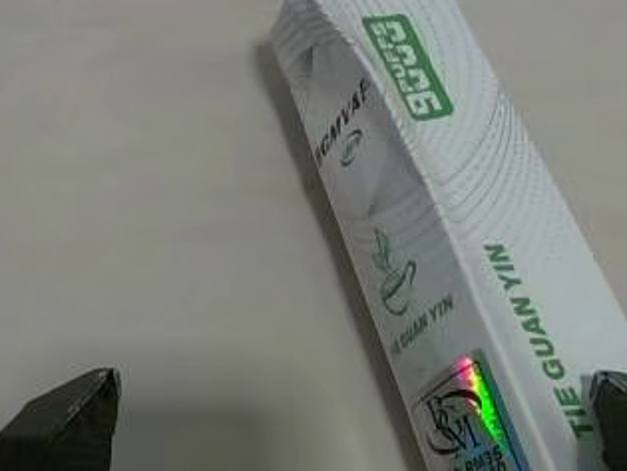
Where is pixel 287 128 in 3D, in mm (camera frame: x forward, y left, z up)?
(167, 5, 22)

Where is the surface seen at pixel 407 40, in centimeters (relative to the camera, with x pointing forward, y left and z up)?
(13.8, -1.6, 3.2)

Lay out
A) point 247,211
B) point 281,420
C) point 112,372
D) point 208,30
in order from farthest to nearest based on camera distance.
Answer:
point 208,30 → point 247,211 → point 281,420 → point 112,372

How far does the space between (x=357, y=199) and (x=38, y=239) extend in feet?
0.205

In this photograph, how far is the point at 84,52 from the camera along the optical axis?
0.176 meters

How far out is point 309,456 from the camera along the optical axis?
13.1 cm

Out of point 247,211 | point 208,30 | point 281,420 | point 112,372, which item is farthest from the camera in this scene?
point 208,30

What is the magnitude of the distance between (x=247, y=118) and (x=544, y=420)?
0.302ft

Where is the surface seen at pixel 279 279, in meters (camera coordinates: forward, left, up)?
(0.149, 0.006, -0.008)

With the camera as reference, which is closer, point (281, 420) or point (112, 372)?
point (112, 372)

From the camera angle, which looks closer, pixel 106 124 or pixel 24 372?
pixel 24 372

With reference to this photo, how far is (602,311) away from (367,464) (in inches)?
1.74

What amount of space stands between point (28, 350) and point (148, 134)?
0.168 feet

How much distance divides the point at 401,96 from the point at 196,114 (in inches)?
2.15

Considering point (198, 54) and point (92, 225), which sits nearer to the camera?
point (92, 225)

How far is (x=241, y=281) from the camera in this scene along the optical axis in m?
0.148

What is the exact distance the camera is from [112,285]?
147 mm

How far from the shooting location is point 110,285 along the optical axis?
14.7cm

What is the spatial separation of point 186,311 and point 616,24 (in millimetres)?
120

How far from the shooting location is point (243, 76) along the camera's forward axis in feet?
0.570

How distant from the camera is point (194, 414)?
13.4cm

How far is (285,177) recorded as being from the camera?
0.161 meters

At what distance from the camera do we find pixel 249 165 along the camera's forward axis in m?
0.162
